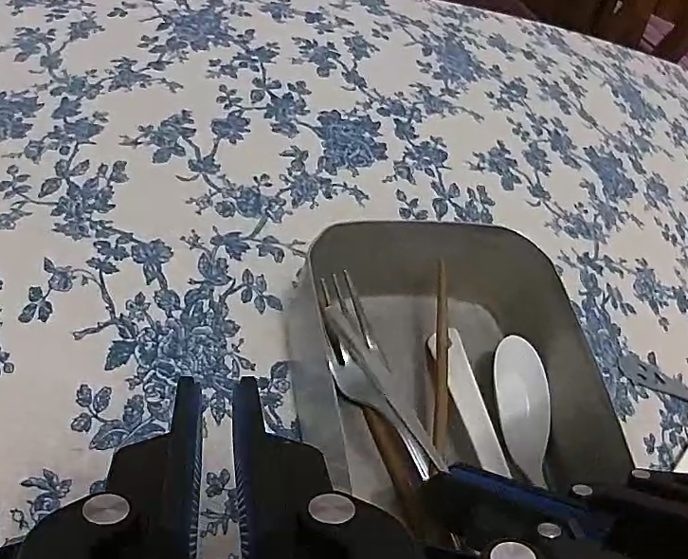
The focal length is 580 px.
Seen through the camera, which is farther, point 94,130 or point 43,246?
point 94,130

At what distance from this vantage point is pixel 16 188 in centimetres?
28.2

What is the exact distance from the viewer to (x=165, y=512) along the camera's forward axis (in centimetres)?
8.2

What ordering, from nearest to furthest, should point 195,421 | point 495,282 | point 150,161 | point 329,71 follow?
1. point 195,421
2. point 495,282
3. point 150,161
4. point 329,71

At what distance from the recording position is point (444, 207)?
0.36 metres

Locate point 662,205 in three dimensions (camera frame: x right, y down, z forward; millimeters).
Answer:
(276, -58, 442)

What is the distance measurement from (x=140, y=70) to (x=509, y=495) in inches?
14.23

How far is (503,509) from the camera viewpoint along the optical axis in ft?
0.55

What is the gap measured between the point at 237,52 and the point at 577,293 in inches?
11.95

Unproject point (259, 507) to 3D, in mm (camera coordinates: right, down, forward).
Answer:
(-12, 35, 85)

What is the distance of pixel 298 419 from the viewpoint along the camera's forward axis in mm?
247

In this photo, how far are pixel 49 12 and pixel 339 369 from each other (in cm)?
39.6

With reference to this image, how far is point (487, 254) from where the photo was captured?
28.3cm

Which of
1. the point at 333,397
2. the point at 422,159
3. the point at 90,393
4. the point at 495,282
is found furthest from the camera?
the point at 422,159

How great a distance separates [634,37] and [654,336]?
0.62 meters

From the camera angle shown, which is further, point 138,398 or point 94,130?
point 94,130

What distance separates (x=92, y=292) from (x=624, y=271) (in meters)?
0.33

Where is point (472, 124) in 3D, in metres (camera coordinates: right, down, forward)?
(0.102, -0.117, 0.434)

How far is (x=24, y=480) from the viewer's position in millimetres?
193

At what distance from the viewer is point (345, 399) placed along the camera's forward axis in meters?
0.26

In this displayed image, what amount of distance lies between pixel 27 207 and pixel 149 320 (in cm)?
9.8

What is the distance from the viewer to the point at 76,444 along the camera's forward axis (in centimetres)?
21.0

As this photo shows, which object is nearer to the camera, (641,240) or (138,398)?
(138,398)
